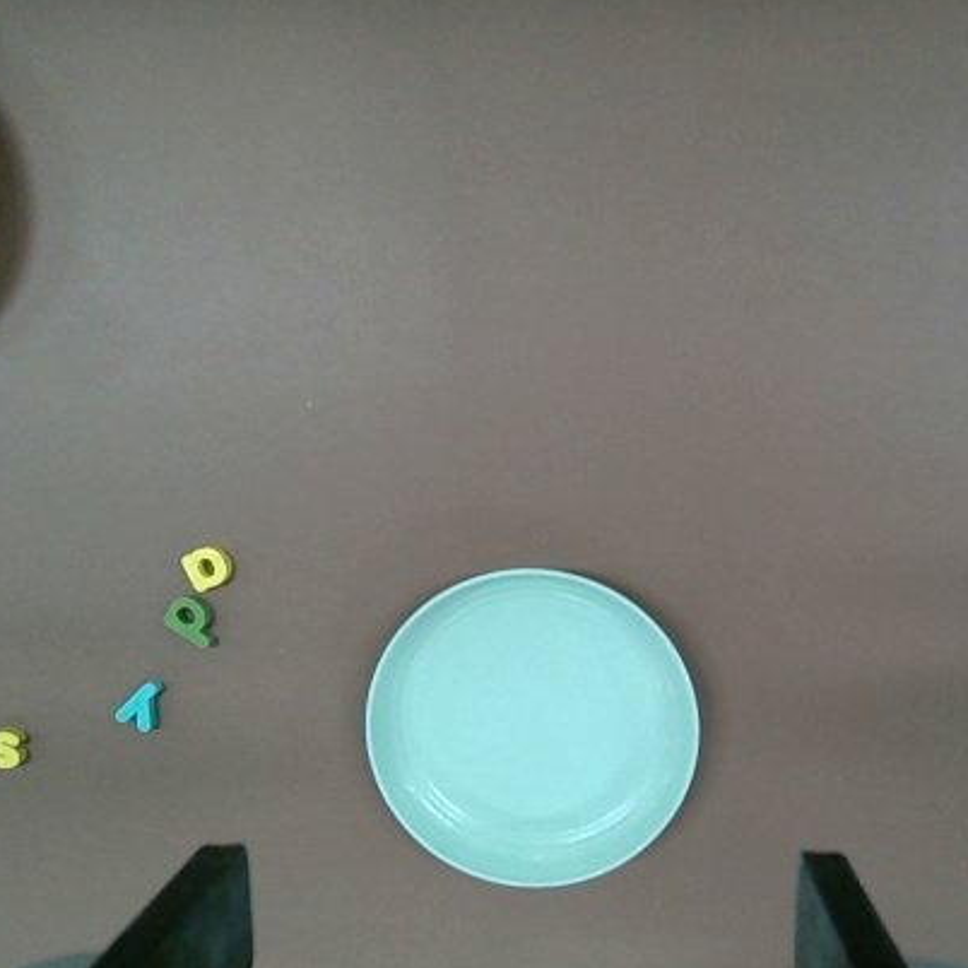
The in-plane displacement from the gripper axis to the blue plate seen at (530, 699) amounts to 0.024 meters to the left and 0.088 meters down.
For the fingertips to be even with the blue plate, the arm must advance 0.399 meters.
